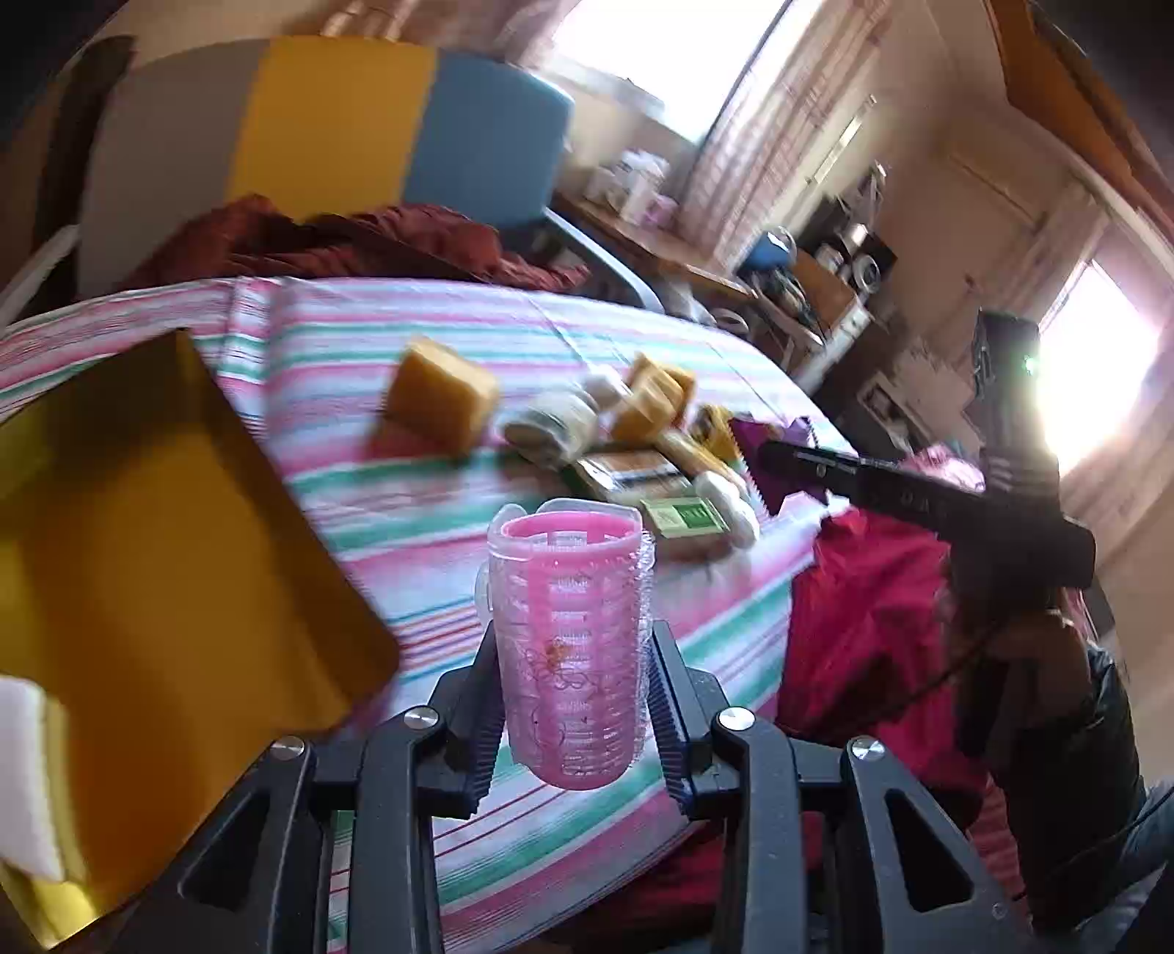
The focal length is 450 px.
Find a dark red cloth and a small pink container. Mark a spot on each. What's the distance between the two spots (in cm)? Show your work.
Dark red cloth: at (242, 236), depth ≈ 37.9 cm
Small pink container: at (569, 597), depth ≈ 8.4 cm
Gap in the image plane ≈ 56.7 cm
Depth gap = 37.9 − 8.4 = 29.5 cm
Distance = √(gap in the image plane² + depth gap²) = √(56.7² + 29.5²) = 63.9 cm
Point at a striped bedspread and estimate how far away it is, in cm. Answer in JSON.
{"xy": [303, 356], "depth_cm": 29.7}
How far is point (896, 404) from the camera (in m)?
2.202
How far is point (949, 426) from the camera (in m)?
2.032
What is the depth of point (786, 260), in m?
1.765
